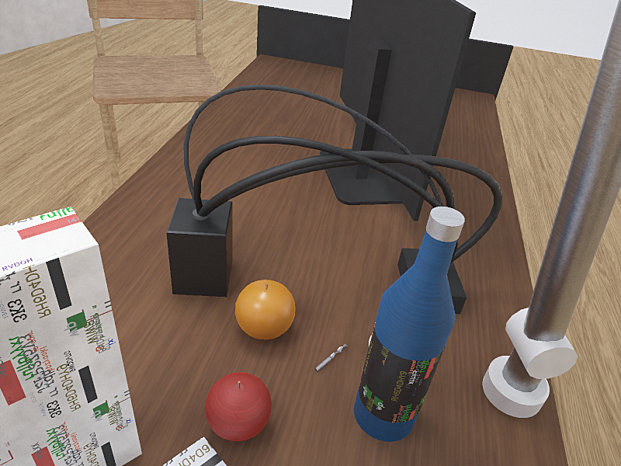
Prompt: Estimate how far the bottle @ <409, 335> lies from the point at <251, 120> in the physical scene.
Response: ~89.1 cm.

Prompt: Please report the distance between the lens and the monitor @ <399, 90>.
Response: ~86.4 cm.

Prompt: closer to camera: the bottle @ <409, 335> or the point at <578, 347>?
Response: The bottle @ <409, 335>.

Prompt: Quick check: how far is the point at <232, 290> from the monitor @ <399, 90>?
Response: ~44.8 cm.

